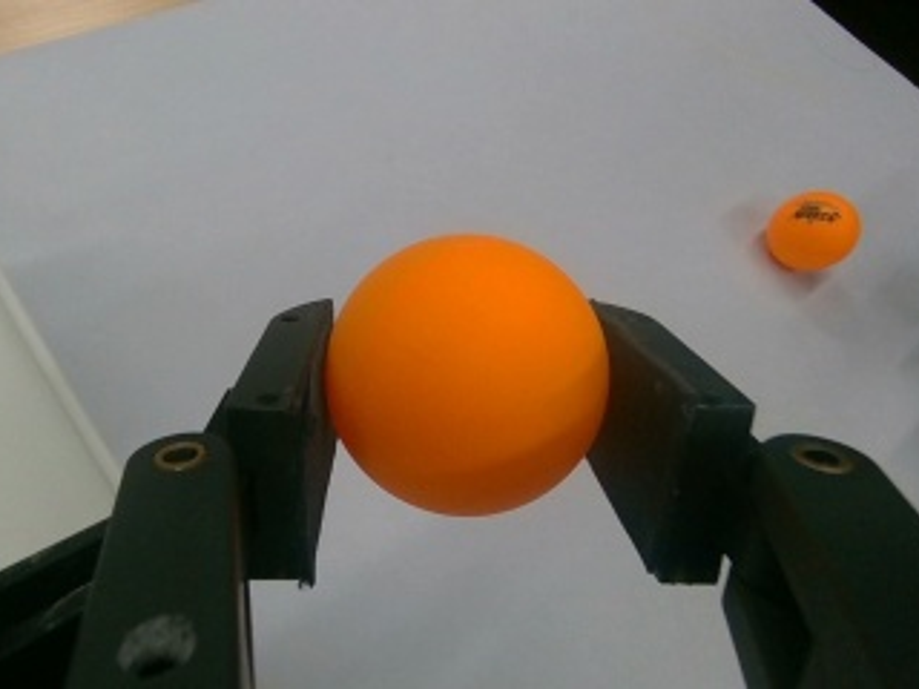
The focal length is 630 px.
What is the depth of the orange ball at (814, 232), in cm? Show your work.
Real size ~ 3.9 cm
Opposite edges: (814, 190), (814, 268)
Size in pixels = 268 - 190 = 78 px
Distance from the camera = focal length * real size / size in pixels = 630 * 3.9 / 78 = 31.5 cm
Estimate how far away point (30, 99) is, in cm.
27.3
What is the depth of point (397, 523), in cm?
22.5
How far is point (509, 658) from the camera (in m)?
0.213
